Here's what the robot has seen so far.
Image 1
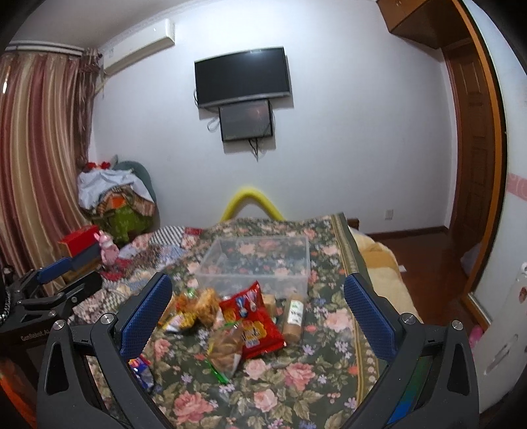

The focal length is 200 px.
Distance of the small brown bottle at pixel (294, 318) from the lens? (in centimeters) Around 32.8 cm.
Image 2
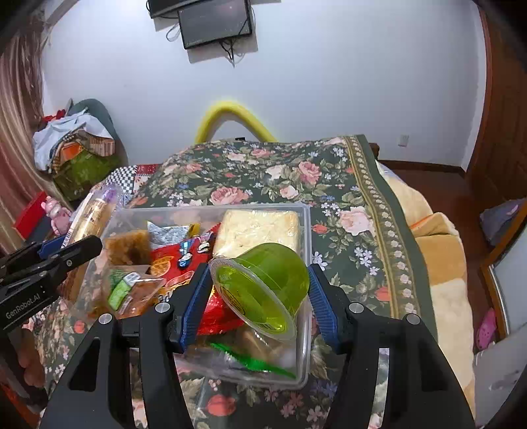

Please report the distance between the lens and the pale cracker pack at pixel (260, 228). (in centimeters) Around 18.5 cm.
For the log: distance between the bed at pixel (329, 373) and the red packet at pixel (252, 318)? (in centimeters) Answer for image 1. Around 15.6 cm.
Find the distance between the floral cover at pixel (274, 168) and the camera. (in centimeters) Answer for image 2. Around 41.0 cm.
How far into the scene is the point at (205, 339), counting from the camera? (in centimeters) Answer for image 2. Around 14.2 cm.
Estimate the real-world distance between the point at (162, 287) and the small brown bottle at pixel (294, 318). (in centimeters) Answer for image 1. Around 29.5 cm.
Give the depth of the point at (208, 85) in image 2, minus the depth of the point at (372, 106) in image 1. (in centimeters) -25.9 cm.
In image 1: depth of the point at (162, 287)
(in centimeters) Around 9.7 cm.
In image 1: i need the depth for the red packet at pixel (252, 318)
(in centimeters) Around 30.4 cm.
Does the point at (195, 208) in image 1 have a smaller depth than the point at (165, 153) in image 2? No.
